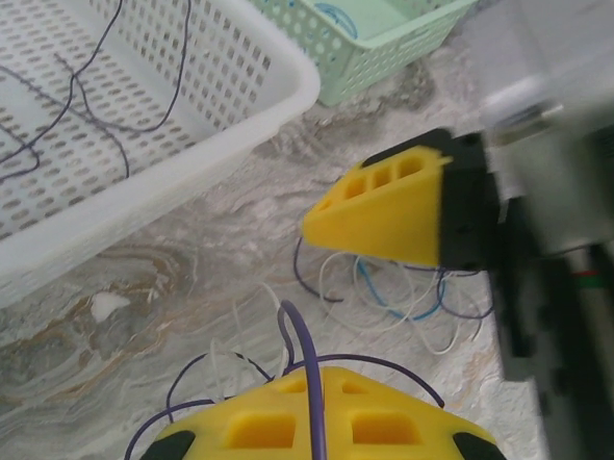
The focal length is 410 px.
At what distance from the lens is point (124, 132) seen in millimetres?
319

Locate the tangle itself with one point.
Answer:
(395, 289)

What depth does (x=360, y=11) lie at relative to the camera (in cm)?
52.0

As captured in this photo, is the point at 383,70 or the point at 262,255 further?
the point at 383,70

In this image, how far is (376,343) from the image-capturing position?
0.294 m

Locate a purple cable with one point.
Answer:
(303, 336)

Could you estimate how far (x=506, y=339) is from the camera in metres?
0.144

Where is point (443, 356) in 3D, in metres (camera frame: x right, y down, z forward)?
(0.104, 0.096, 0.304)

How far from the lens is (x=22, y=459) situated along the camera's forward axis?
8.13 inches

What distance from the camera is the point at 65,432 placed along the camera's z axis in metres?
0.217

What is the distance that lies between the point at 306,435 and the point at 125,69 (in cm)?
37.1

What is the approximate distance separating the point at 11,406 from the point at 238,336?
0.412 feet

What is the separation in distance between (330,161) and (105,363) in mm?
241

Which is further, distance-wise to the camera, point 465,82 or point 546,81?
point 465,82

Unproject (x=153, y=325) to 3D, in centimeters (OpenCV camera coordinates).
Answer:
(-9.7, 6.0, 25.8)

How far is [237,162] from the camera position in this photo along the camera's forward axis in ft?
1.032

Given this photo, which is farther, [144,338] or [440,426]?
[144,338]

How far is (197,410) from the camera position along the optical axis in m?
0.241

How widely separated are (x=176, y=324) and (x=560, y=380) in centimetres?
22.6
